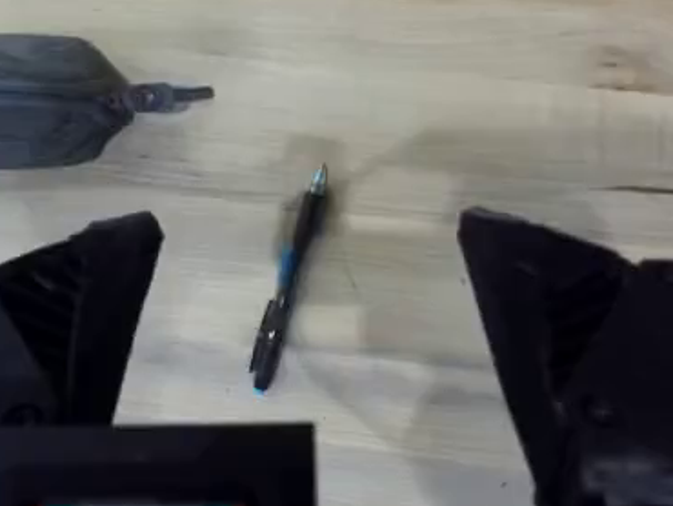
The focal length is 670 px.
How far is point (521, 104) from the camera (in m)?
0.405
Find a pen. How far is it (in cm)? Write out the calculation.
Position in the image: (310, 219)
Edges: (254, 388), (325, 166)
Size in the image = √((325 − 254)² + (388 − 166)²) = 233 px
Actual size ≈ 14.4 cm
Distance from the camera = focal length × actual size / size in the image = 670 × 14.4 / 233 = 41.4 cm
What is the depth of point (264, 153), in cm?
42.0
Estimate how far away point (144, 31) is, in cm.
42.7
